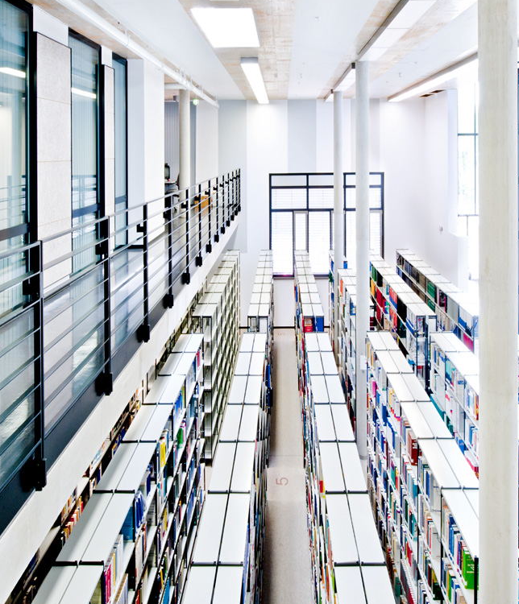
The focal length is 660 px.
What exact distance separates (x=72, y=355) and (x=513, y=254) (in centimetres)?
212

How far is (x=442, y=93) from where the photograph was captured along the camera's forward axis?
1144 cm

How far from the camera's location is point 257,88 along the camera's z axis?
10020 millimetres

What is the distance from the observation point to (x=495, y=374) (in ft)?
9.15

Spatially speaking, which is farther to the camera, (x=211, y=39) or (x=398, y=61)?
(x=398, y=61)

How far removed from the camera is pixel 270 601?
4905 millimetres

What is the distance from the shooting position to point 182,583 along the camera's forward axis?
4741 millimetres

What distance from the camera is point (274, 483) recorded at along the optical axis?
682cm

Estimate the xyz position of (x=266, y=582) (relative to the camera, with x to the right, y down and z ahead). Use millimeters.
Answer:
(54, 2215, 5125)

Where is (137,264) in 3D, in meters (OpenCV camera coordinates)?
(-1.13, -0.35, 6.08)

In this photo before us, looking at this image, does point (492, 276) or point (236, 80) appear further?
point (236, 80)

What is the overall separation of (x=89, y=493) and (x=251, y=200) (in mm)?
9601

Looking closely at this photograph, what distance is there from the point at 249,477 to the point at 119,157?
184 inches

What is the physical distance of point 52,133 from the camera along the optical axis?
206 inches

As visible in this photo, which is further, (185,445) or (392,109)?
(392,109)

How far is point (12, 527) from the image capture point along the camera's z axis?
1.96 meters

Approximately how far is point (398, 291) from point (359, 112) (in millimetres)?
2442

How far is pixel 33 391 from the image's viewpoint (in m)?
2.42

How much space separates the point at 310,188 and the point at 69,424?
10.9 metres

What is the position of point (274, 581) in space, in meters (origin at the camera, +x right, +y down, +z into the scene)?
(0.12, 2.21, 5.13)

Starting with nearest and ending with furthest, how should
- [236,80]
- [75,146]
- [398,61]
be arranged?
[75,146]
[398,61]
[236,80]

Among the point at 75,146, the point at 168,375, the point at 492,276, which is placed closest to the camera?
the point at 492,276

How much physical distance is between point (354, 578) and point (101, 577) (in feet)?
3.65
